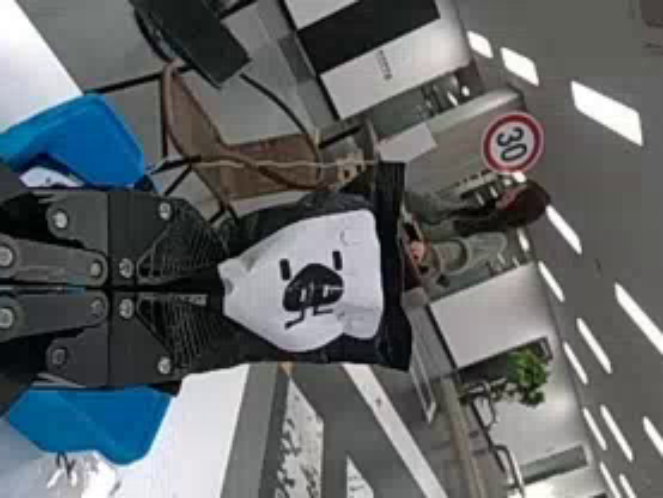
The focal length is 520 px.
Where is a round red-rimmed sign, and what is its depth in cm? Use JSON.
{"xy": [515, 135], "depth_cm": 380.9}
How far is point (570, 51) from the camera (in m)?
4.482
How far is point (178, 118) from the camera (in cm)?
175.0
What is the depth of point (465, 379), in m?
9.072
